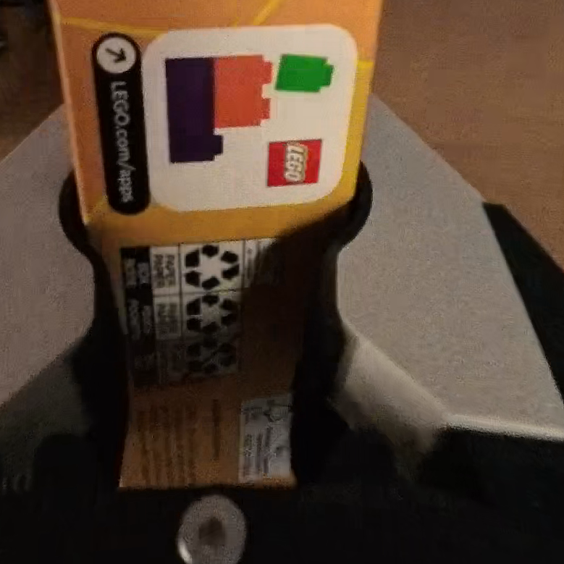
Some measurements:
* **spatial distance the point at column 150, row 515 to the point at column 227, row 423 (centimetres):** 6.5
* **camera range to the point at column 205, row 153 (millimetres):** 79
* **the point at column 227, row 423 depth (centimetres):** 12.3
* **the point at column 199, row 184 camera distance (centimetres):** 8.3
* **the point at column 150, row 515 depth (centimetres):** 5.8
